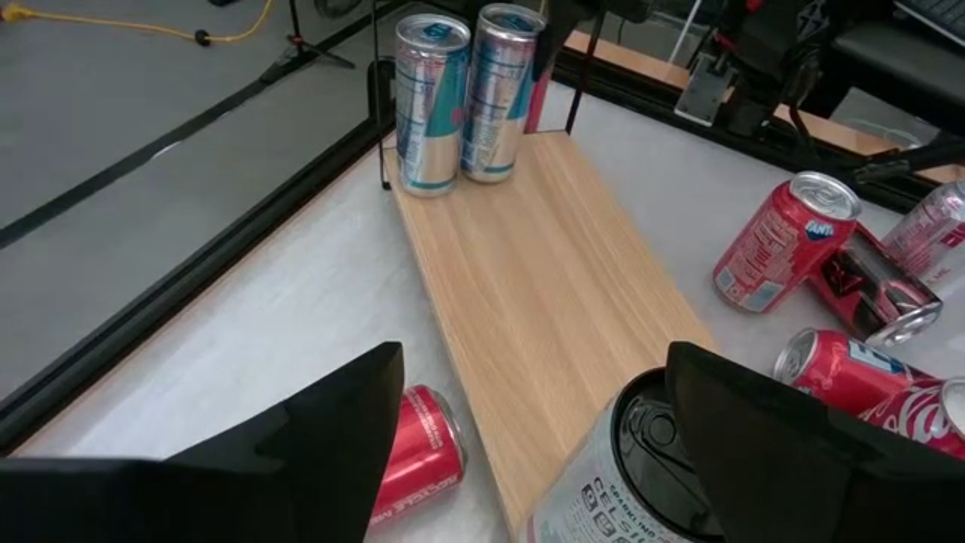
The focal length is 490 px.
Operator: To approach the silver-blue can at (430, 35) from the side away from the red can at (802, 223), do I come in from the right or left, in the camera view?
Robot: Left.
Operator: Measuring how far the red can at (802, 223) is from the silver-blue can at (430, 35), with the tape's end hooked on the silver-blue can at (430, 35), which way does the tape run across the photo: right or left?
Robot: Right.
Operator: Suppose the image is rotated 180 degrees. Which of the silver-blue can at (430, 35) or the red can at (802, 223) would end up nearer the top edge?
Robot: The red can.
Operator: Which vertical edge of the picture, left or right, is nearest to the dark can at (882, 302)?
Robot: Right.
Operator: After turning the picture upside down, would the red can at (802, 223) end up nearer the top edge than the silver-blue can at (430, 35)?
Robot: Yes.
